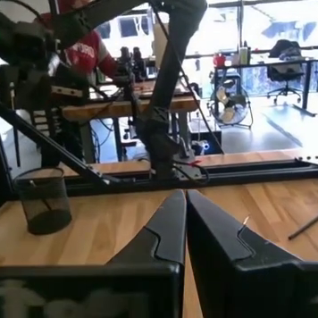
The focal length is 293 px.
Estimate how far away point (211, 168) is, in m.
0.70
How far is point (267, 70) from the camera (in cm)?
432.2
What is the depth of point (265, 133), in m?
3.48
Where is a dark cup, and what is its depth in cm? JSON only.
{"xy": [46, 201], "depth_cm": 51.6}
